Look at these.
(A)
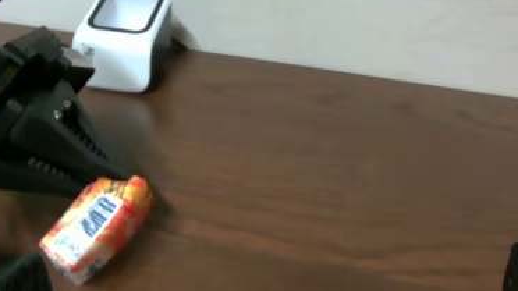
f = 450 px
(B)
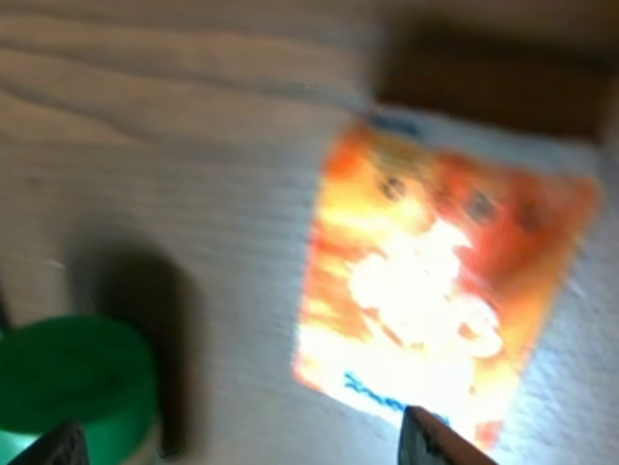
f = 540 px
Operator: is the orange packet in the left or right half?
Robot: right
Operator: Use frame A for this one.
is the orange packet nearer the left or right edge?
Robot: left
